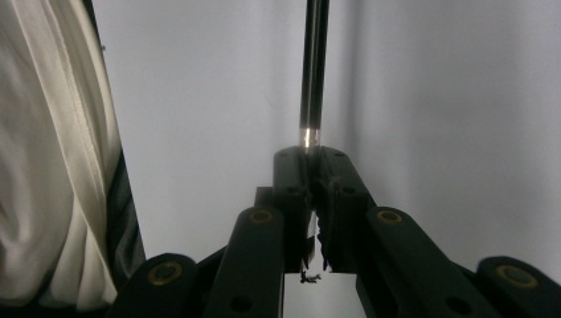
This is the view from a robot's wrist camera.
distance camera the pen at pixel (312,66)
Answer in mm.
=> 85
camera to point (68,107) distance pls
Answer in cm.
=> 19.4
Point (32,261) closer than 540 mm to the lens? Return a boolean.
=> true
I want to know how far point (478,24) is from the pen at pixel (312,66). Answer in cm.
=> 10.3
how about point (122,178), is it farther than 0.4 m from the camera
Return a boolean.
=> false
